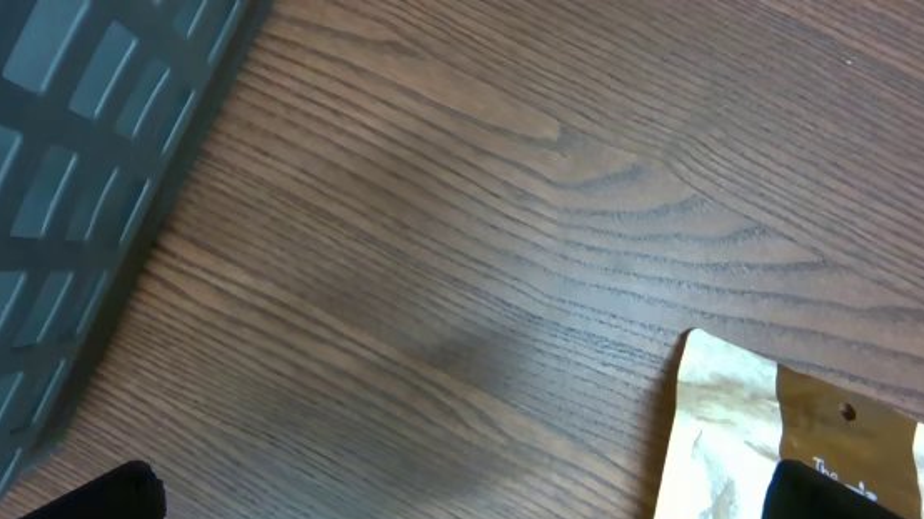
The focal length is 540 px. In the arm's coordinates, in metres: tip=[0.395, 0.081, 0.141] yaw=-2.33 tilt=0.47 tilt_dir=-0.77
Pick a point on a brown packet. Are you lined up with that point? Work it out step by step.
Brown packet: pixel (763, 416)
Where the gripper would land: (446, 382)
Gap right in the picture ≈ 0.131 m
Gap up in the picture ≈ -0.010 m
Picture right, in the arm's axes = (cos(yaw), sin(yaw)) = (cos(-2.33), sin(-2.33)) = (-0.688, -0.725)
Picture up, in the arm's axes = (-sin(yaw), cos(yaw)) = (0.725, -0.688)
Move = gap right * picture right + gap up * picture up = 0.131 * (-0.688, -0.725) + (-0.010) * (0.725, -0.688) = (-0.097, -0.088) m
Goal = tip + move = (0.395, 0.081) + (-0.097, -0.088) = (0.298, -0.007) m
Distance to move = sqrt((-0.097)^2 + (-0.088)^2) = 0.131 m
Lined up (within 0.02 m)? 0.131 >= 0.02, so no
